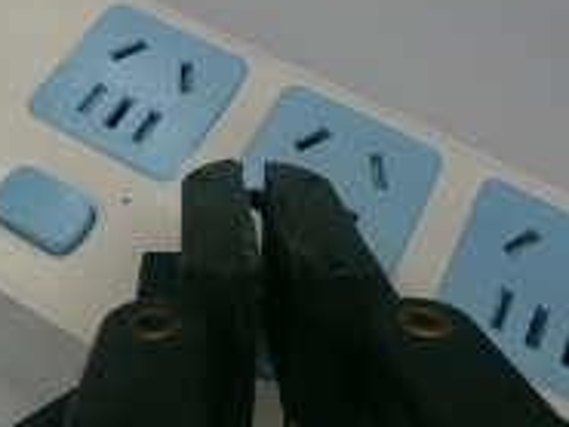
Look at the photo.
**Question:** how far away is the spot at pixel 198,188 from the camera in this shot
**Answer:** About 3.6 inches.

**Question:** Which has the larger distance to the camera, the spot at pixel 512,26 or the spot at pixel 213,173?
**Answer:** The spot at pixel 512,26.

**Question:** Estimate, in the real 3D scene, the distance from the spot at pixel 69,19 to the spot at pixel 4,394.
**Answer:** About 3.1 inches.

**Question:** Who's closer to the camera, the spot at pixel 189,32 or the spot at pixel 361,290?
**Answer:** The spot at pixel 361,290.

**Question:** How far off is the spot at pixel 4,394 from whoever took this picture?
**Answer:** About 5.0 inches.

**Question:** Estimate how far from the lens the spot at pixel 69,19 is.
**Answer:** About 5.4 inches.

